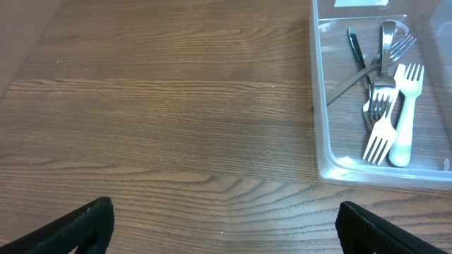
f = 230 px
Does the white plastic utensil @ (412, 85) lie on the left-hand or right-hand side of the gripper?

Right, no doubt.

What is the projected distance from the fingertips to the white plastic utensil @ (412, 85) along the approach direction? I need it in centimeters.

Around 25.0 centimeters to go.

